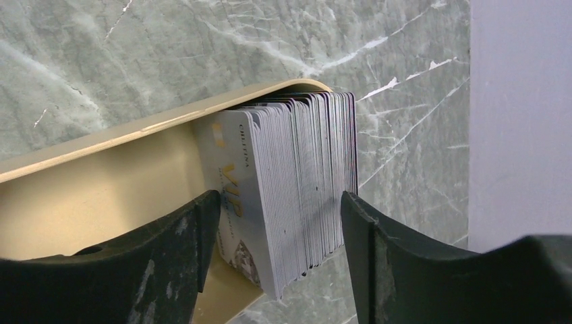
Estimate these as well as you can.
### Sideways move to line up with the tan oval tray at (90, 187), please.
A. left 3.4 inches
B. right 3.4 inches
A.

